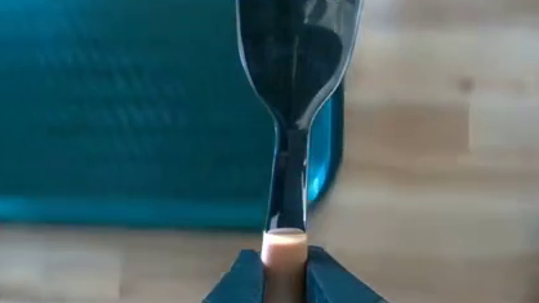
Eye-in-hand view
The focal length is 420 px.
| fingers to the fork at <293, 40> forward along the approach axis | 0.011 m |
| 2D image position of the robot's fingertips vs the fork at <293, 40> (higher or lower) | lower |
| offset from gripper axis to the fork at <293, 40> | right 0.002 m, up 0.055 m |
